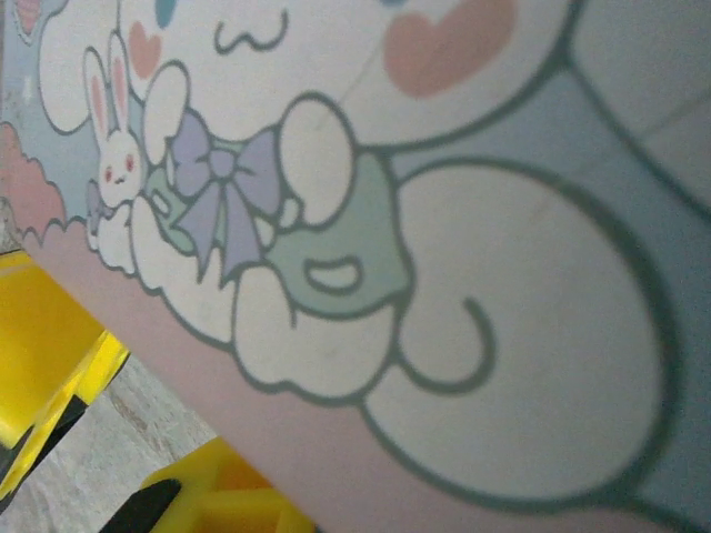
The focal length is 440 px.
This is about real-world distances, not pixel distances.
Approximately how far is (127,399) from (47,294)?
7.01 inches

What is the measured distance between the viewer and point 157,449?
0.719ft

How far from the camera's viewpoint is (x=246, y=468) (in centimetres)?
6.6

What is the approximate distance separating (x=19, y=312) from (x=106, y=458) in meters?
0.227

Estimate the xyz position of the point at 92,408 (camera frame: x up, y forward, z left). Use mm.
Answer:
(-91, 277, 171)

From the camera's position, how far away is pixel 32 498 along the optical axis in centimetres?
37.5

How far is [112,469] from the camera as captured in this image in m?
0.258

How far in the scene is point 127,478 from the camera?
0.245 m

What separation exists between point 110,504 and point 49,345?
0.233m

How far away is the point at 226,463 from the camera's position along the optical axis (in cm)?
6.7

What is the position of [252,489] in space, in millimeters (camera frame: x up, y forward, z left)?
(-33, 65, 16)

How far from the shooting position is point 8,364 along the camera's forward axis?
83 millimetres

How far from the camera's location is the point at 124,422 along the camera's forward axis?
244 mm

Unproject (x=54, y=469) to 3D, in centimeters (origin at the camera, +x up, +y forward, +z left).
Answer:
(-15.7, 33.2, 23.4)

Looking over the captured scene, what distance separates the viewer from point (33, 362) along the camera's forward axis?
8.6 cm

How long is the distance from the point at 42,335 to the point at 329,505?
7.4 cm
